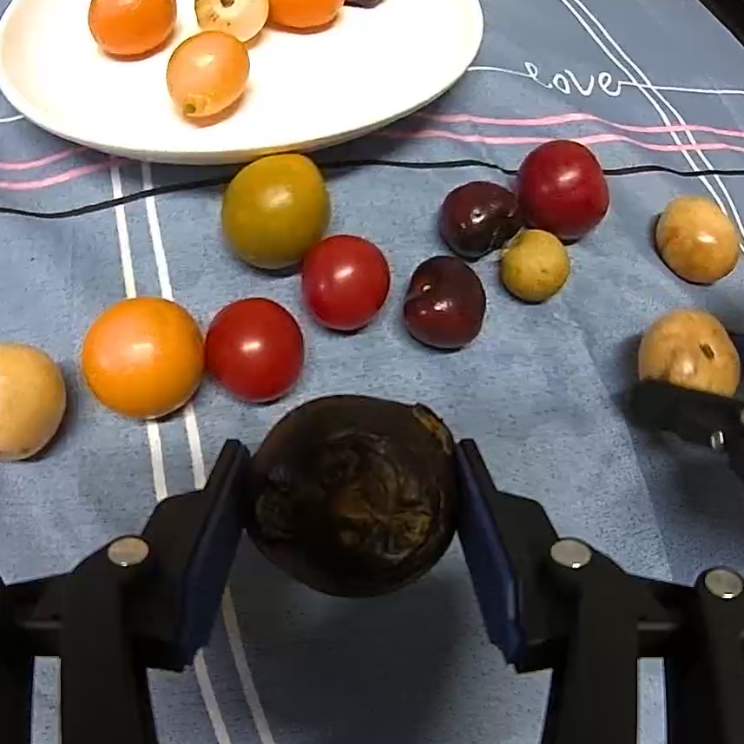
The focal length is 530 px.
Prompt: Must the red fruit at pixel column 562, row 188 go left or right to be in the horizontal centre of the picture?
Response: left

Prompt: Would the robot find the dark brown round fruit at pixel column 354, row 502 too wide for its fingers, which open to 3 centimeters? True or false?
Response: true

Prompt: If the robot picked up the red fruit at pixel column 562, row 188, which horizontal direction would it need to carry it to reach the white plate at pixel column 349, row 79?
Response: left

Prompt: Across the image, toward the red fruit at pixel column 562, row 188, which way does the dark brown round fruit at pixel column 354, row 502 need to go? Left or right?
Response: right

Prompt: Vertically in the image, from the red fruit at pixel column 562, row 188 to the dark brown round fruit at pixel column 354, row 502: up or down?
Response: down

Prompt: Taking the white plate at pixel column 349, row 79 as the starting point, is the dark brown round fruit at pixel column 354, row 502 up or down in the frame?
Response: down

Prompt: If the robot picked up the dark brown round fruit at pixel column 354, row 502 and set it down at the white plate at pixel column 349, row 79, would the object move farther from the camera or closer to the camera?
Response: farther

